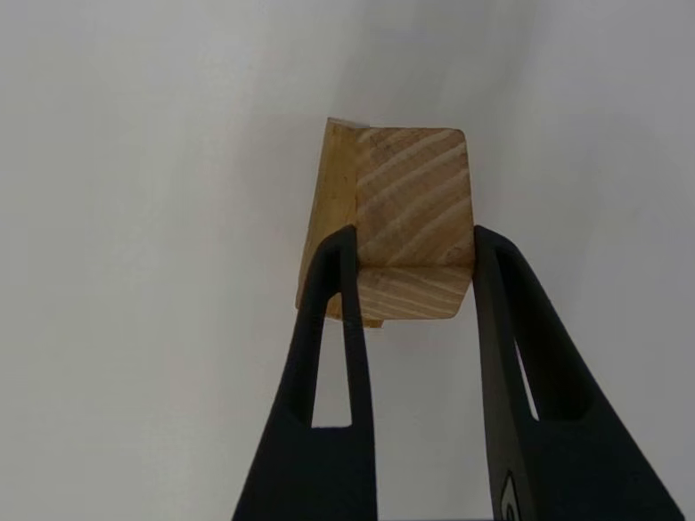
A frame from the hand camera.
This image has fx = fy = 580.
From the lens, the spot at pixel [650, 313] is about 235 mm away.
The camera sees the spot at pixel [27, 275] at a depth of 229 mm.
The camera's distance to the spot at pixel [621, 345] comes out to 239 mm.
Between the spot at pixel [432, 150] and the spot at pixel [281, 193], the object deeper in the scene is the spot at pixel [281, 193].
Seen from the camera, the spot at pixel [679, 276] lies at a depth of 230 mm.
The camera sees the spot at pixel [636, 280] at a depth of 231 mm.
